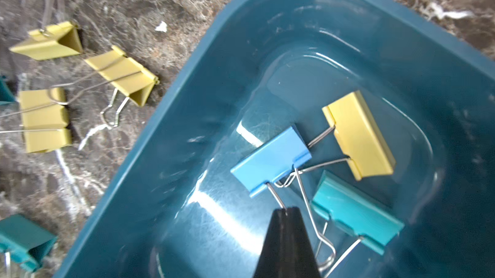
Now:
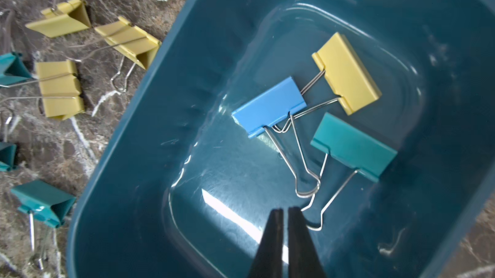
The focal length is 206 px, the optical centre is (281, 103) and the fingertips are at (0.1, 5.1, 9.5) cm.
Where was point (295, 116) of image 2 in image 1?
[300, 171]
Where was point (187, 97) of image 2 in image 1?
[184, 148]
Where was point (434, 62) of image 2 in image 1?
[458, 138]
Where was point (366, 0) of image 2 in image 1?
[386, 63]
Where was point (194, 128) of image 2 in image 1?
[190, 177]
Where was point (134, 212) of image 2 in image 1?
[121, 269]
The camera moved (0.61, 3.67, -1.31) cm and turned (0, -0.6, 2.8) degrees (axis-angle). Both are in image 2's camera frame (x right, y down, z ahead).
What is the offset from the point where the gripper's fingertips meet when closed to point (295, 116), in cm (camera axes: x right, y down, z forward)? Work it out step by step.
Match in image 1: (300, 171)
Lens distortion: small
With the camera's turn undone = (300, 171) rotated by (0, 0.6, -2.8) degrees = (305, 170)
Shift in y = 170 - 116 = 54 px
Pixels from centre = 170 - 103 = 67 px
Depth = (focal length * move down - pixels from centre * move ahead) / shift = (206 * 3.67 - 67 * (-1.31)) / 54 = (756.02 - (-87.77)) / 54 = 843.79 / 54 = 15.6 cm
Right of the camera = (x - centre x) * depth / focal length = (295 - 281) * 15.6 / 206 = 1.1 cm
Down from the camera = (y - centre y) * depth / focal length = (116 - 103) * 15.6 / 206 = 1.0 cm
From the fingertips = (right, down, depth) - fingertips = (1.1, 1.0, 15.6) - (0.1, 5.1, 9.5) = (1.0, -4.1, 6.1) cm
Between the fingers? no
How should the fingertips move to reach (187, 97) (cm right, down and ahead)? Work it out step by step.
Match in image 1: (184, 148)
Lens distortion: small
With the camera's turn undone = (184, 148) rotated by (0, 0.6, -2.8) degrees = (189, 152)
Shift in y = 152 - 97 = 55 px
Pixels from centre = 152 - 103 = 49 px
Depth = (focal length * move down - pixels from centre * move ahead) / shift = (206 * 3.67 - 49 * (-1.31)) / 55 = (756.02 - (-64.19)) / 55 = 820.21 / 55 = 14.9 cm
Right of the camera = (x - centre x) * depth / focal length = (187 - 281) * 14.9 / 206 = -6.8 cm
Down from the camera = (y - centre y) * depth / focal length = (97 - 103) * 14.9 / 206 = -0.4 cm
From the fingertips = (right, down, depth) - fingertips = (-6.8, -0.4, 14.9) - (0.1, 5.1, 9.5) = (-6.9, -5.5, 5.4) cm
Between the fingers? no
